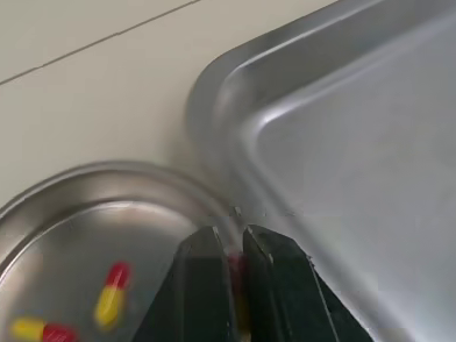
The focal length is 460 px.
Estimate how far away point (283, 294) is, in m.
0.071
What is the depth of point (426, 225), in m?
0.185
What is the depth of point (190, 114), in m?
0.182
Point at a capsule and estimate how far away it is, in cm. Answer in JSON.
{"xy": [111, 305], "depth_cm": 15.8}
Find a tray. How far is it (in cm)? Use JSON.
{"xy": [358, 134], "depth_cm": 21.0}
